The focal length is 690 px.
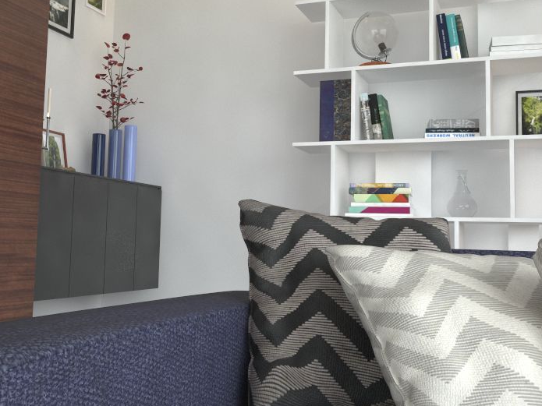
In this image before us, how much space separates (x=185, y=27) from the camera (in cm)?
398

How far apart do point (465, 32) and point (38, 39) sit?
2.04 meters

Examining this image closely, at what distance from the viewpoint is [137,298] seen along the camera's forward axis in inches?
157

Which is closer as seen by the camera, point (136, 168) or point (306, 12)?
point (306, 12)

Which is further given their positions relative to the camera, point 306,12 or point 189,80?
point 189,80

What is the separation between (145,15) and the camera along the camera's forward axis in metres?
4.08

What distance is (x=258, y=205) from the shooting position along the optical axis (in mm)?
1292

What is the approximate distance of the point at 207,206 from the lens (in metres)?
3.87

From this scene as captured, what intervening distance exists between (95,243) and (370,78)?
5.22 ft

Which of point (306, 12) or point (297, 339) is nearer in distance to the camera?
point (297, 339)

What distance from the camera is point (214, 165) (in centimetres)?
387

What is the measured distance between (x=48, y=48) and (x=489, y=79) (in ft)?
7.27

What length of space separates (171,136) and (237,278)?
0.91 meters

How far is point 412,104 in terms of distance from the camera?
3516 millimetres

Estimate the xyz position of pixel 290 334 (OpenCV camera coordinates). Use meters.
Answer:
(0.03, 0.22, 1.16)

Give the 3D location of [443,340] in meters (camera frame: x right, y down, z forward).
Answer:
(0.24, 0.19, 0.99)

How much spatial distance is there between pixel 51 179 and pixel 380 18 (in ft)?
5.60

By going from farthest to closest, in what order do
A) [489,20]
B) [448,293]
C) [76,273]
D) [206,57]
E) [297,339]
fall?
[206,57] → [489,20] → [76,273] → [297,339] → [448,293]

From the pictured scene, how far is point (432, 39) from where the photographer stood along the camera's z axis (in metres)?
3.19

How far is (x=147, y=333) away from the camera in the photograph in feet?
2.94

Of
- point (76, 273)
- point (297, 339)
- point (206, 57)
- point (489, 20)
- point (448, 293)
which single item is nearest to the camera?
point (448, 293)

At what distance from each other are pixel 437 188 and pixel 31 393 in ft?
9.77

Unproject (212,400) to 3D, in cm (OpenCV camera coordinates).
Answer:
(-9, 31, 108)
